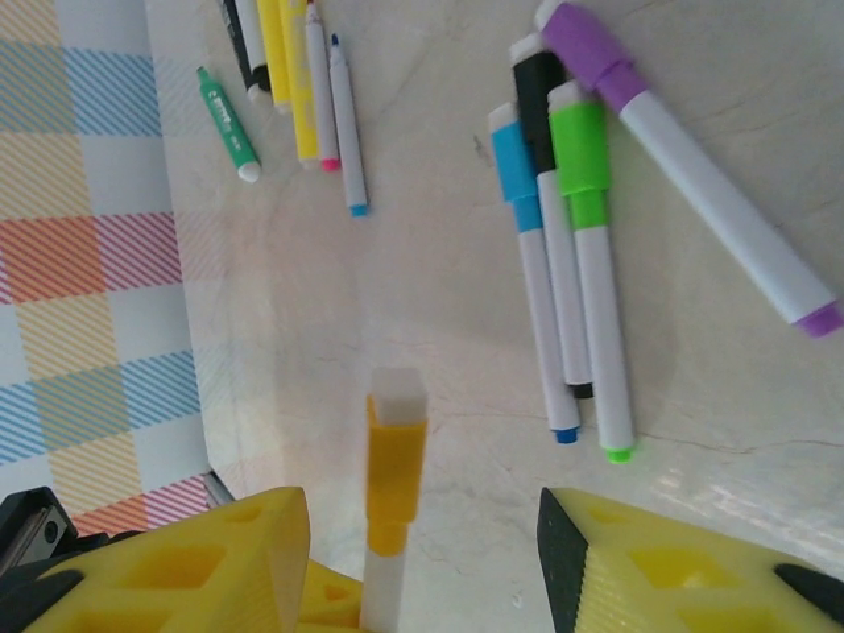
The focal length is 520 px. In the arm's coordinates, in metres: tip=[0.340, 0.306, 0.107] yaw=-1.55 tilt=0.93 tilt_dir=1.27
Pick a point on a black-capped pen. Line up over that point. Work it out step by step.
Black-capped pen: pixel (561, 310)
Going straight down, the gripper lands at: (678, 397)
Error right in the picture ≈ -0.035 m
Error up in the picture ≈ 0.022 m
Picture right, in the arm's axes = (cos(yaw), sin(yaw)) = (cos(-1.55), sin(-1.55)) = (0.021, -1.000)
Picture up, in the arm's axes = (-sin(yaw), cos(yaw)) = (1.000, 0.021)
Move = error right × picture right + error up × picture up = -0.035 × (0.021, -1.000) + 0.022 × (1.000, 0.021) = (0.021, 0.035) m
Goal = tip + move = (0.340, 0.306) + (0.021, 0.035) = (0.361, 0.341) m
Length of the move = √(0.021² + 0.035²) = 0.041 m
Already lined up (within 0.02 m)? 0.041 ≥ 0.02, so no
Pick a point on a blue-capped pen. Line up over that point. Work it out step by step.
Blue-capped pen: pixel (534, 303)
Going straight down, the gripper lands at: (678, 397)
Error right in the picture ≈ -0.046 m
Error up in the picture ≈ 0.022 m
Picture right, in the arm's axes = (cos(yaw), sin(yaw)) = (cos(-1.55), sin(-1.55)) = (0.021, -1.000)
Picture up, in the arm's axes = (-sin(yaw), cos(yaw)) = (1.000, 0.021)
Move = error right × picture right + error up × picture up = -0.046 × (0.021, -1.000) + 0.022 × (1.000, 0.021) = (0.021, 0.046) m
Goal = tip + move = (0.340, 0.306) + (0.021, 0.046) = (0.361, 0.352) m
Length of the move = √(0.021² + 0.046²) = 0.051 m
Already lined up (within 0.02 m)? 0.051 ≥ 0.02, so no
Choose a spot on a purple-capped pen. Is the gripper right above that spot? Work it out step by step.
Purple-capped pen: pixel (699, 198)
Going straight down, the gripper lands at: (678, 397)
Error right in the picture ≈ 0.005 m
Error up in the picture ≈ 0.055 m
Picture right, in the arm's axes = (cos(yaw), sin(yaw)) = (cos(-1.55), sin(-1.55)) = (0.021, -1.000)
Picture up, in the arm's axes = (-sin(yaw), cos(yaw)) = (1.000, 0.021)
Move = error right × picture right + error up × picture up = 0.005 × (0.021, -1.000) + 0.055 × (1.000, 0.021) = (0.055, -0.004) m
Goal = tip + move = (0.340, 0.306) + (0.055, -0.004) = (0.395, 0.302) m
Length of the move = √(0.055² + (-0.004)²) = 0.055 m
Lined up (within 0.02 m)? 0.055 ≥ 0.02, so no
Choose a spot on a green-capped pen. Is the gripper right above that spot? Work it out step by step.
Green-capped pen: pixel (596, 297)
Going straight down, the gripper lands at: (678, 397)
Error right in the picture ≈ -0.024 m
Error up in the picture ≈ 0.027 m
Picture right, in the arm's axes = (cos(yaw), sin(yaw)) = (cos(-1.55), sin(-1.55)) = (0.021, -1.000)
Picture up, in the arm's axes = (-sin(yaw), cos(yaw)) = (1.000, 0.021)
Move = error right × picture right + error up × picture up = -0.024 × (0.021, -1.000) + 0.027 × (1.000, 0.021) = (0.026, 0.025) m
Goal = tip + move = (0.340, 0.306) + (0.026, 0.025) = (0.366, 0.331) m
Length of the move = √(0.026² + 0.025²) = 0.036 m
Lined up (within 0.02 m)? 0.036 ≥ 0.02, so no
